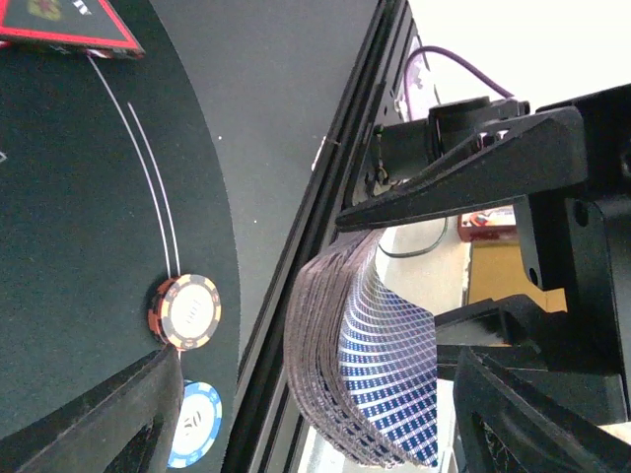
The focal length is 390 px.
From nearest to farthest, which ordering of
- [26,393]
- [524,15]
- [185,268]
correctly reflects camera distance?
[26,393]
[185,268]
[524,15]

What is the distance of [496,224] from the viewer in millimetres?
744

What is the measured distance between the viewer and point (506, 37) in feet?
1.94

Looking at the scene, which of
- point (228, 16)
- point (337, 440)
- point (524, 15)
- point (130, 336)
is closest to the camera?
point (337, 440)

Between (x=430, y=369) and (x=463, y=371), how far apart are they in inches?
1.20

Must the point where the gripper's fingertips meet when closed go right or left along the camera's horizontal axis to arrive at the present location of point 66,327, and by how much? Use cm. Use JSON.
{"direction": "left", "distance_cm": 10.7}

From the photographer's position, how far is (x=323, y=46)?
1.195ft

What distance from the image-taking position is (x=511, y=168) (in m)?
0.11

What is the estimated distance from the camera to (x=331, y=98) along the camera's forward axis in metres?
0.37

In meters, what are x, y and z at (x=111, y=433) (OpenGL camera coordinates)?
(-0.038, -0.036, -0.071)

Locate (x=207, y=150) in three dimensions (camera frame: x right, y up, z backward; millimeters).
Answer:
(-66, 54, -234)

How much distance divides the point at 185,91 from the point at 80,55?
58 millimetres

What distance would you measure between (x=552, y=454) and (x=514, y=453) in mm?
15

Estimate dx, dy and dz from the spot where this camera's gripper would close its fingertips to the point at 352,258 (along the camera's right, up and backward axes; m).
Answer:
(0.008, 0.028, -0.002)

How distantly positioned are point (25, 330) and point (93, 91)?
10.8 centimetres

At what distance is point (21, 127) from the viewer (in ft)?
0.50

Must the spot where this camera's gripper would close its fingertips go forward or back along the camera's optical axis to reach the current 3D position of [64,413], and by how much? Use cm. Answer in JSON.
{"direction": "back", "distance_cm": 3.2}

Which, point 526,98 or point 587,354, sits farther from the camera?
point 526,98

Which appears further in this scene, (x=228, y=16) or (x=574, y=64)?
(x=574, y=64)

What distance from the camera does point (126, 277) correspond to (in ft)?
0.61

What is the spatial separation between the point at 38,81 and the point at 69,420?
154 mm

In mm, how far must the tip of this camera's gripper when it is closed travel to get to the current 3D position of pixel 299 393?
8

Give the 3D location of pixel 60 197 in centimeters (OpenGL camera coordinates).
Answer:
(-10.9, 1.8, -16.3)

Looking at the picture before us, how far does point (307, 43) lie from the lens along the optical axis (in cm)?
33.9

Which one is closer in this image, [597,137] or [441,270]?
[597,137]

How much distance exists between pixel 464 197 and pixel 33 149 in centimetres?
16.6

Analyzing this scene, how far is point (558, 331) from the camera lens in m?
0.14
